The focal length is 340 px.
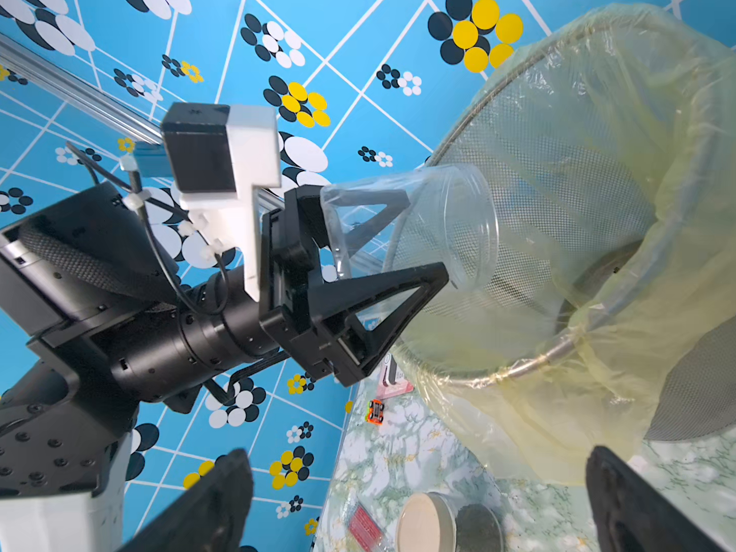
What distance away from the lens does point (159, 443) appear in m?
0.745

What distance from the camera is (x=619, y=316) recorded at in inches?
5.39

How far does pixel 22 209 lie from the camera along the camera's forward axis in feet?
2.345

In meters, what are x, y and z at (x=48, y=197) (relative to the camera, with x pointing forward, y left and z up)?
(0.737, 0.610, 0.143)

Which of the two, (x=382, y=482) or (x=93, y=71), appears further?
(x=93, y=71)

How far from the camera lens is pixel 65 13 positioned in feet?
2.131

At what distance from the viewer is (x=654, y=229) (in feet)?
0.435

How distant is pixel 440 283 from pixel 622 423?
5.21 inches

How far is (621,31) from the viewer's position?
202 mm

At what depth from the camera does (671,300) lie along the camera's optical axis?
139 millimetres

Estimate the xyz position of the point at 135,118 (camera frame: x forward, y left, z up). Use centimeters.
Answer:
(80.7, 50.1, 32.1)

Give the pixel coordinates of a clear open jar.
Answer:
[418,222]

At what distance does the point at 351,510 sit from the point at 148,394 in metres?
0.540

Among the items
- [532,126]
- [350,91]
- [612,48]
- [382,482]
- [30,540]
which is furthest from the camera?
[382,482]

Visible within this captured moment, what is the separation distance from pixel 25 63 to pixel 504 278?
0.975m

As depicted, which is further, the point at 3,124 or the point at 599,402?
the point at 3,124

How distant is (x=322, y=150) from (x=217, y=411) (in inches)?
22.84

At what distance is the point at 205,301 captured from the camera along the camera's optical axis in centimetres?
23.5
